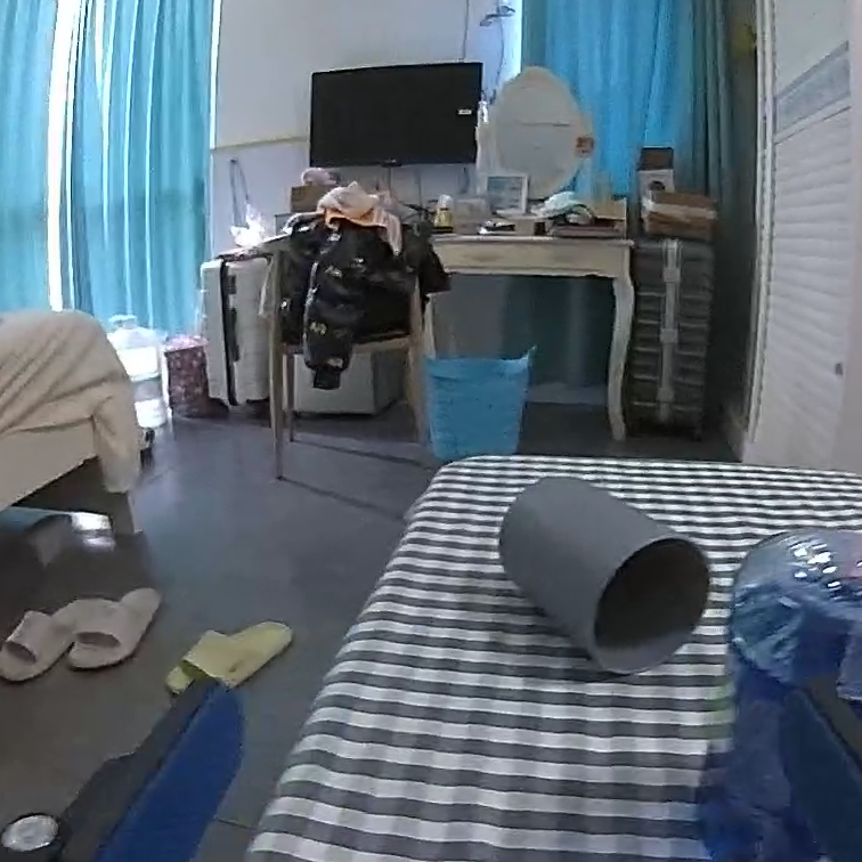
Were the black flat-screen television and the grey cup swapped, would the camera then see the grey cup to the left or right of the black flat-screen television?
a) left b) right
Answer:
a
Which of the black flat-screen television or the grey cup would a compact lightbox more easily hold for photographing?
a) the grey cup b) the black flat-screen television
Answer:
a
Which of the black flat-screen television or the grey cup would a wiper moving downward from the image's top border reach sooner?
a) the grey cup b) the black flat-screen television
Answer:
b
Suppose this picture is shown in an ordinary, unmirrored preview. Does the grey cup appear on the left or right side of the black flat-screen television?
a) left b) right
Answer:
b
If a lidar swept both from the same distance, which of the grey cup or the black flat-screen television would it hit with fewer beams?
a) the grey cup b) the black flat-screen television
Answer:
a
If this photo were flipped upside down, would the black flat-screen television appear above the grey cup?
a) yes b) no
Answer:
b
